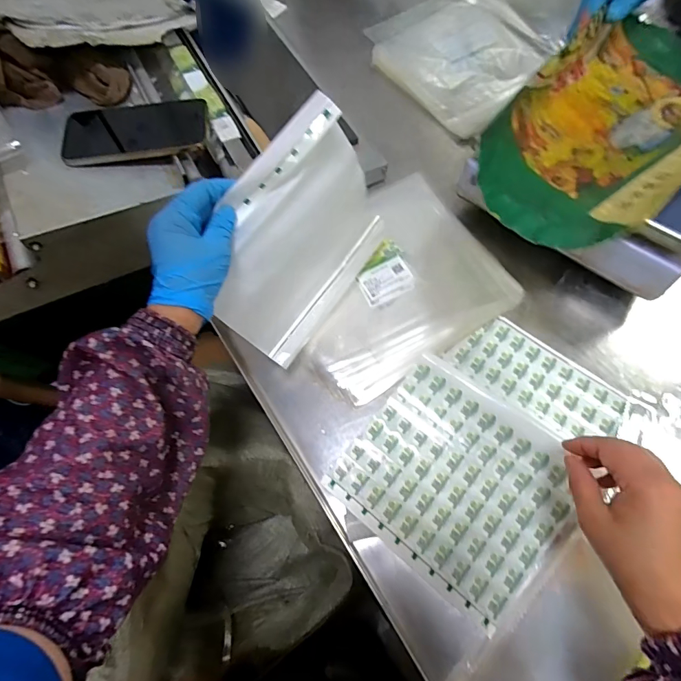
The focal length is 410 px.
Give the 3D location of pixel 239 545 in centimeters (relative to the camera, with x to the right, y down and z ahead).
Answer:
(-15.2, 30.6, 61.7)

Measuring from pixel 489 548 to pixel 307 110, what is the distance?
1.448ft

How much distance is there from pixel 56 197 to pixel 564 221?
54.7 centimetres

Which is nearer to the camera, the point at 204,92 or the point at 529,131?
the point at 529,131

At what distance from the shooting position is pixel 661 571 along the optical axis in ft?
0.887

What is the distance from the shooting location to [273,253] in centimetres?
41.0

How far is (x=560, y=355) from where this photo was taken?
0.495 metres

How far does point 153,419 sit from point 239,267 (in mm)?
159

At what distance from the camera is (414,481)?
0.424m

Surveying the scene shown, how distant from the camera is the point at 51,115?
1.693 ft

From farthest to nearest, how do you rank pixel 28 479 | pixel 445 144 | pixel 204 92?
pixel 445 144 > pixel 204 92 > pixel 28 479

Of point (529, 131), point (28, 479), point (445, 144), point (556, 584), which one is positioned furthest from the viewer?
point (445, 144)

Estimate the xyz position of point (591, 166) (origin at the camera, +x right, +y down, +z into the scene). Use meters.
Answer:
(0.280, -0.194, 0.459)

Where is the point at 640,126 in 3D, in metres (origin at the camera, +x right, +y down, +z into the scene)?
(0.341, -0.242, 0.468)

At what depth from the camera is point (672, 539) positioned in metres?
0.278

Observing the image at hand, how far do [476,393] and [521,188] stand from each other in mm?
234

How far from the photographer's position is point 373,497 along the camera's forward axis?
41.7 cm

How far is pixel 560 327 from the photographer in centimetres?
51.1

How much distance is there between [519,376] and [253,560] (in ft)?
1.491

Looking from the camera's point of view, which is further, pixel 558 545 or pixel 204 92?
pixel 204 92

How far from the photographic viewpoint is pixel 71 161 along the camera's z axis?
47.9 centimetres

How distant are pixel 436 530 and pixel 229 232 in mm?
349

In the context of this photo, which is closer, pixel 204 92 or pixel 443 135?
pixel 204 92
